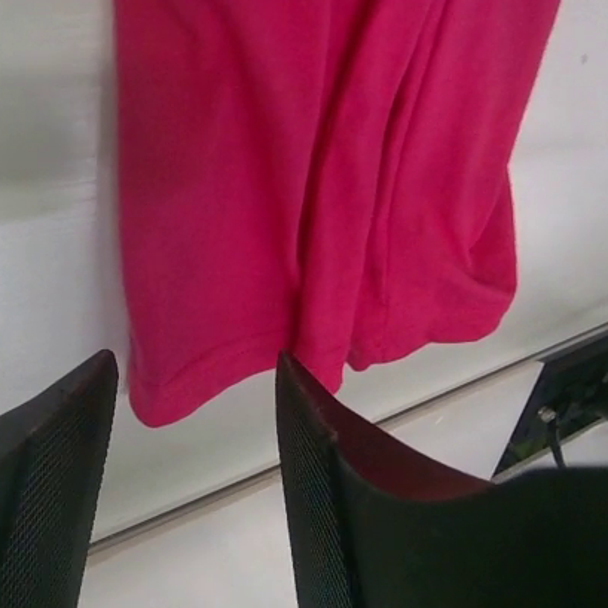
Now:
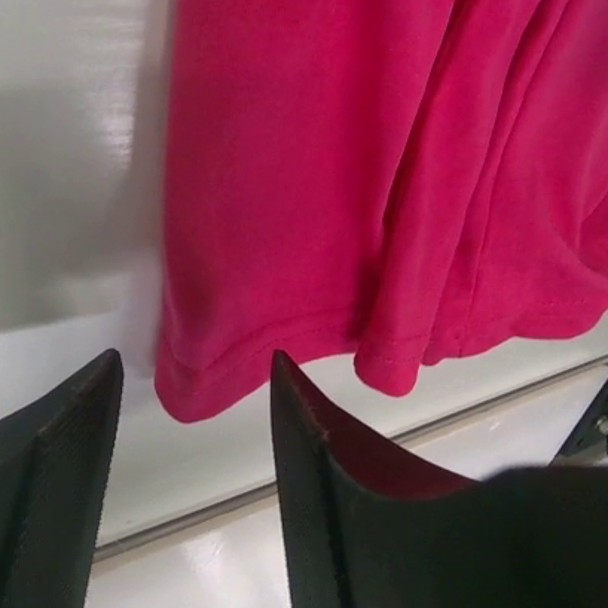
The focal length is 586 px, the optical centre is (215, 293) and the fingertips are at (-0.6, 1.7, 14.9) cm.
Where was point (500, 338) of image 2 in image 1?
[416, 344]
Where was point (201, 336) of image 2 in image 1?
[160, 358]
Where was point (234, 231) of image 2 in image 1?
[178, 276]
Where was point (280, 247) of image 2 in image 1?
[217, 286]
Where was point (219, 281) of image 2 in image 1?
[171, 314]
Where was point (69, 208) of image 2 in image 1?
[51, 270]
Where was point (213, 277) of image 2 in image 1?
[166, 311]
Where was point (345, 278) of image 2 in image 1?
[276, 306]
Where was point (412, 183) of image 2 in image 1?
[315, 229]
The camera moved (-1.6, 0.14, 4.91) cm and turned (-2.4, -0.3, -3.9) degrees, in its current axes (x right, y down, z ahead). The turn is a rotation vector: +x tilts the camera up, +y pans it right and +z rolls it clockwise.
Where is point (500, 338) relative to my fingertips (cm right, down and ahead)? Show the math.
Match in image 1: (416, 344)
Lens distortion: small
With the camera's turn undone = (416, 344) rotated by (2.4, 0.3, 3.9) degrees = (416, 333)
Shift in x = 416 − 500 = -84 px
Pixels from centre = 416 − 215 = 201 px
Depth = (focal length × move right − pixels from centre × move ahead) / shift = (586 × (-1.6) − 201 × 4.91) / (-84) = (-937.6 − 986.91) / (-84) = -1924.51 / (-84) = 22.9 cm
Right of the camera = (x − centre x) × depth / focal length = (500 − 215) × 22.9 / 586 = 11.1 cm
Down from the camera = (y − centre y) × depth / focal length = (338 − 293) × 22.9 / 586 = 1.8 cm
From the fingertips = (right, down, depth) − fingertips = (11.1, 1.8, 22.9) − (-0.6, 1.7, 14.9) = (11.7, 0.1, 8.0) cm
Between the fingers? no
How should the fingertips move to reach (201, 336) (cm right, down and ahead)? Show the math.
Match in image 1: (160, 358)
Lens distortion: small
With the camera's turn undone = (160, 358) rotated by (2.4, 0.3, 3.9) degrees = (160, 329)
Shift in x = 160 − 201 = -41 px
Pixels from centre = 160 − 215 = -55 px
Depth = (focal length × move right − pixels from centre × move ahead) / shift = (586 × (-1.6) − (-55) × 4.91) / (-41) = (-937.6 − (-270.05)) / (-41) = -667.55 / (-41) = 16.3 cm
Right of the camera = (x − centre x) × depth / focal length = (201 − 215) × 16.3 / 586 = -0.4 cm
Down from the camera = (y − centre y) × depth / focal length = (336 − 293) × 16.3 / 586 = 1.2 cm
From the fingertips = (right, down, depth) − fingertips = (-0.4, 1.2, 16.3) − (-0.6, 1.7, 14.9) = (0.2, -0.5, 1.4) cm
Between the fingers? maybe
